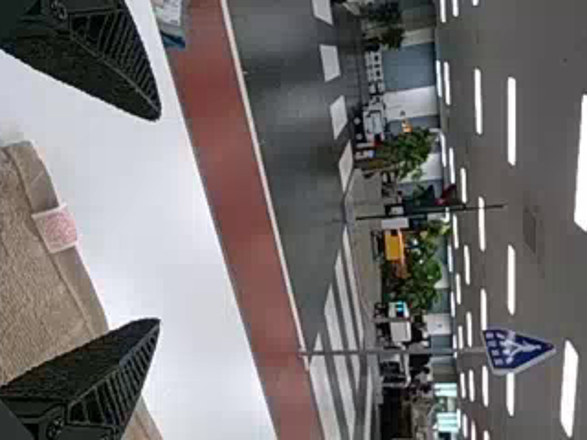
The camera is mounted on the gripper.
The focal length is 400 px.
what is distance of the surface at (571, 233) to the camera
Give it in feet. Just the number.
13.0
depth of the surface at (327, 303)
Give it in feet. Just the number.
15.8
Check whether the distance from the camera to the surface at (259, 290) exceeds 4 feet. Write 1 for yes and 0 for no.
1
